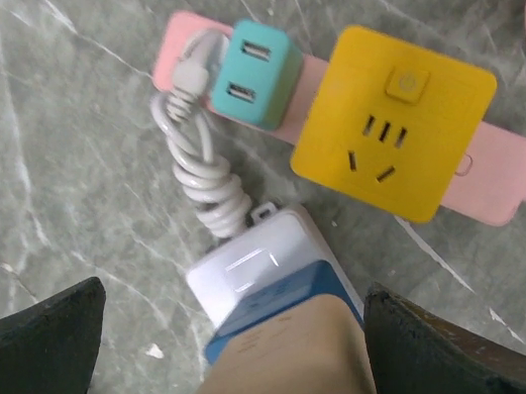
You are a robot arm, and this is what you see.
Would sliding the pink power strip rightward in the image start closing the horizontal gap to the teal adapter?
no

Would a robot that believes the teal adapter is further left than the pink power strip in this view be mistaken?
no

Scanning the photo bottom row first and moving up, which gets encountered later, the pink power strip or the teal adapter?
the teal adapter

